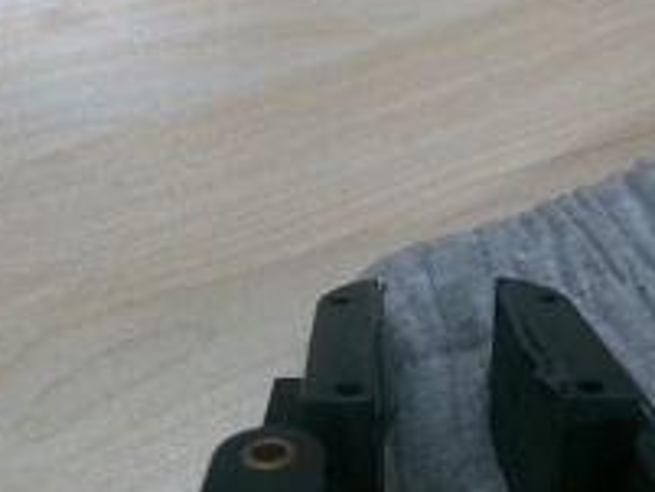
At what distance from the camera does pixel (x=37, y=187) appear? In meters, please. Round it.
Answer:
0.15 meters
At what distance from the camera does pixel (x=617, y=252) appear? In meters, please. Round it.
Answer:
0.13 meters
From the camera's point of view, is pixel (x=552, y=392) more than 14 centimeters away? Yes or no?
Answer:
No
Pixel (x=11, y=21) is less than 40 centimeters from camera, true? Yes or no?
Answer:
Yes
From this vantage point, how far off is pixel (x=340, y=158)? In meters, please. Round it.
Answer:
0.15 meters
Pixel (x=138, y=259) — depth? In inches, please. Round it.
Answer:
5 inches
